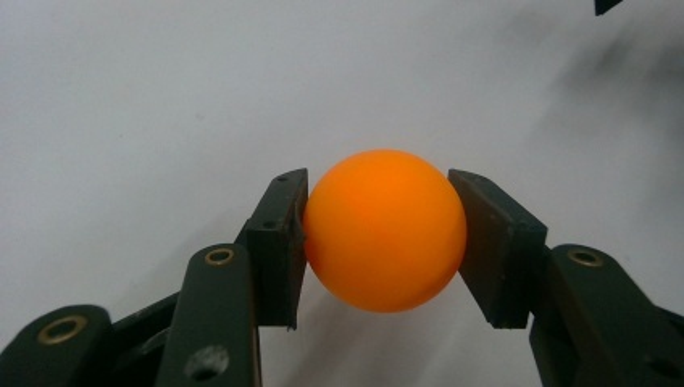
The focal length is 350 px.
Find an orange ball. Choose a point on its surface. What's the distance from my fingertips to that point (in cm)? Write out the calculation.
Where the fingertips would meet: pixel (373, 199), depth ≈ 11.2 cm
Orange ball: pixel (383, 213), depth ≈ 8.2 cm
Forward = object depth − fingertip depth = 8.2 − 11.2 = -3.0 cm
Right of the fingertips ≈ 0.0 cm
Down from the fingertips ≈ 0.3 cm
Distance = √(forward² + right² + down²) = √((-3.0)² + 0.0² + 0.3²) = 3.0 cm
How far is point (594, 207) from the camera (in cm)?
16.5
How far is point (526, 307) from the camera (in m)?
0.079
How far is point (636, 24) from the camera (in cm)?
25.8
